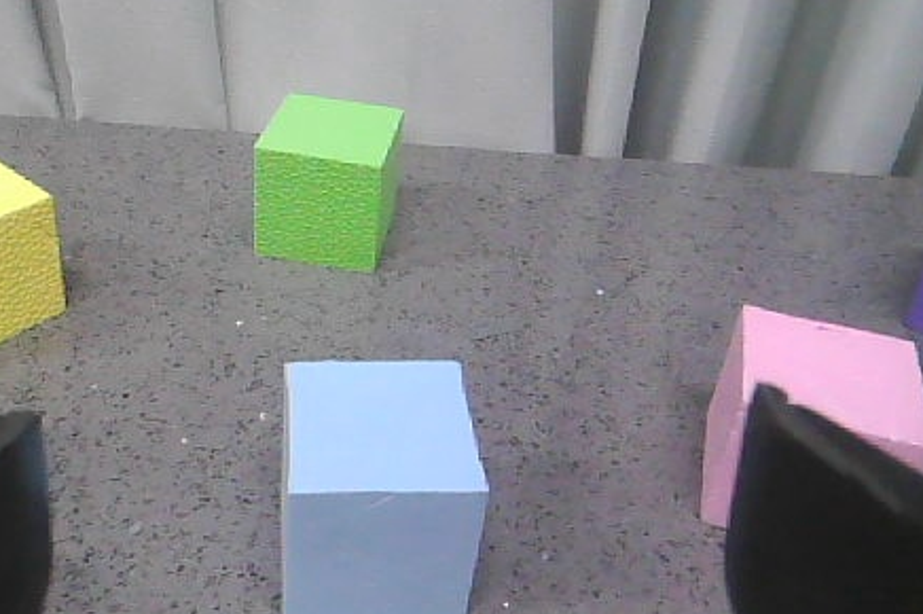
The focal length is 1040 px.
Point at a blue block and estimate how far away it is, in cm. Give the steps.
Location: (384, 481)
Edge pixels: (284, 494), (487, 494)
Span in the image = 487 − 284 = 203 px
Actual span ≈ 6.0 cm
Depth = focal length × actual span / span in the image = 1040 × 6.0 / 203 = 30.7 cm
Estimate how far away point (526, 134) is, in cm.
62.0
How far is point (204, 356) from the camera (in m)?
0.442
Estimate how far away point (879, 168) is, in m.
0.633
